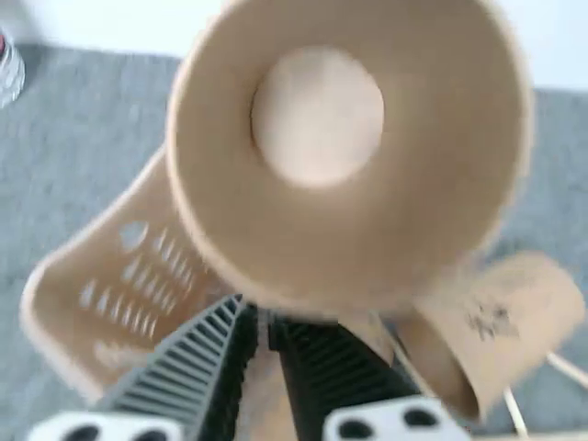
Query: What's the depth of pixel x=44, y=217 in this frame?
Result: 27.1 centimeters
Query: What's the depth of pixel x=63, y=381 in this frame?
Result: 24.5 centimeters
Query: What's the depth of pixel x=198, y=356 in this frame?
Result: 9.3 centimeters
Query: What's the depth of pixel x=71, y=102 in this frame?
Result: 29.4 centimeters
Query: What's the depth of pixel x=559, y=315 in this frame?
Result: 21.0 centimeters
Query: What's the depth of pixel x=103, y=57 in this frame?
Result: 30.3 centimeters
Query: Pixel x=371, y=380 is how far from the camera?
Result: 8.9 centimeters
